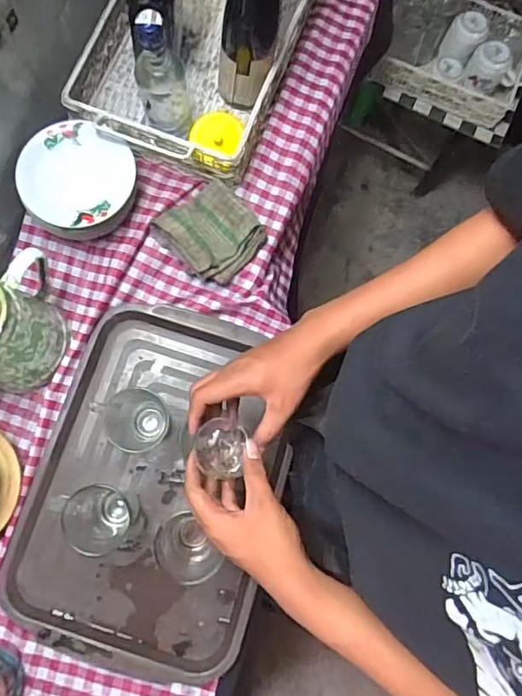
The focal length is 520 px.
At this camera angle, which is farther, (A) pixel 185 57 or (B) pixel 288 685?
(B) pixel 288 685

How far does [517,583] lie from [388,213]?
151.1 cm

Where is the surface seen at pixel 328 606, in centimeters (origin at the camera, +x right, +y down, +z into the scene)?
(5.2, 20.4, 43.3)

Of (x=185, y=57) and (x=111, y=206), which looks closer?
(x=111, y=206)

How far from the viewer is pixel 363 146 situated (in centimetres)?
156.6

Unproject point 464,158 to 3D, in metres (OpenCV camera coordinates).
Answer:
(0.625, -0.589, 1.607)

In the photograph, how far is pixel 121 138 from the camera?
0.661m

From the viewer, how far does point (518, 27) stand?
1.235m

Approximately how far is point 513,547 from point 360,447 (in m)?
0.142

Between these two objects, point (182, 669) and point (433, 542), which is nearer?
point (433, 542)

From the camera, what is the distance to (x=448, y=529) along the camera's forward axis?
304 mm

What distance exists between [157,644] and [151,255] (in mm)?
496

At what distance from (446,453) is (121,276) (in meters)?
0.527

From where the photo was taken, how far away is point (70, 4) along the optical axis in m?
0.639

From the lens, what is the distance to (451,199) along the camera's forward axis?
1662 millimetres

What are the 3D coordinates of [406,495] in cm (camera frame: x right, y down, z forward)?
(9.0, 9.1, 33.7)

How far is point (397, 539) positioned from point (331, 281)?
47.88 inches

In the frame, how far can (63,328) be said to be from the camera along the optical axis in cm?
68.8

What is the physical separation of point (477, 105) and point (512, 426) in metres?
1.179

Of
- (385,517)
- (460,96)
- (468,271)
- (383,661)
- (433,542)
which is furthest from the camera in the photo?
(460,96)

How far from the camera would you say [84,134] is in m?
0.661

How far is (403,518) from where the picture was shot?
341 mm

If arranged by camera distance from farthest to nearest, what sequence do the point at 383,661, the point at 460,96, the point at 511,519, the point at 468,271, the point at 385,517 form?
the point at 460,96
the point at 468,271
the point at 383,661
the point at 385,517
the point at 511,519
